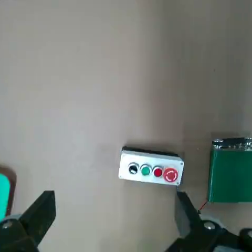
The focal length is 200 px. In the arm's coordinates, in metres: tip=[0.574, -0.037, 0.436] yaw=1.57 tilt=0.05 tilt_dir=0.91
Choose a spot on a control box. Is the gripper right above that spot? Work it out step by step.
Control box: at (150, 169)
Going straight down, the gripper lands at: (121, 122)
Gap right in the image ~ 0.077 m
Gap up in the image ~ -0.115 m
Image right, in the arm's axes = (cos(yaw), sin(yaw)) = (cos(1.57), sin(1.57)) = (0.001, 1.000)
Image up, in the arm's axes = (-sin(yaw), cos(yaw)) = (-1.000, 0.001)
Move = gap right * image right + gap up * image up = 0.077 * (0.001, 1.000) + (-0.115) * (-1.000, 0.001) = (0.115, 0.077) m
New position = tip + move = (0.574, -0.037) + (0.115, 0.077) = (0.689, 0.040) m
Distance to move = sqrt(0.115**2 + 0.077**2) = 0.138 m
Lined up (within 0.02 m)? 0.138 >= 0.02, so no
